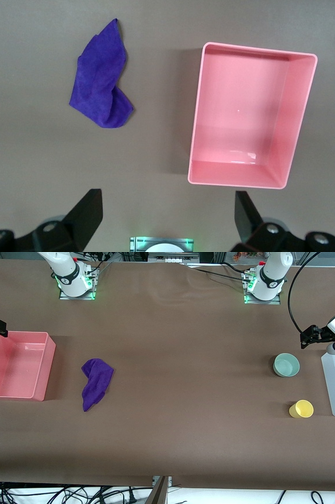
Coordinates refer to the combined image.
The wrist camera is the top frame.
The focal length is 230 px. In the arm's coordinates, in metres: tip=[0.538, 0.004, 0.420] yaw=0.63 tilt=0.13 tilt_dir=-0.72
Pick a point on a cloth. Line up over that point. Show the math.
Cloth: at (101, 85)
Where the gripper would land: (174, 95)
Offset right in the image ≈ -0.176 m
Offset up in the image ≈ 0.030 m
Image right, in the arm's axes = (cos(yaw), sin(yaw)) = (cos(0.63), sin(0.63)) = (0.808, 0.589)
Image up, in the arm's axes = (-sin(yaw), cos(yaw)) = (-0.589, 0.808)
Move = offset right * image right + offset up * image up = -0.176 * (0.808, 0.589) + 0.030 * (-0.589, 0.808) = (-0.160, -0.079) m
New position = tip + move = (0.538, 0.004) + (-0.160, -0.079) = (0.378, -0.075) m
Distance to move = sqrt((-0.160)^2 + (-0.079)^2) = 0.178 m
Lined up before moving (within 0.02 m)? 0.178 >= 0.02, so no
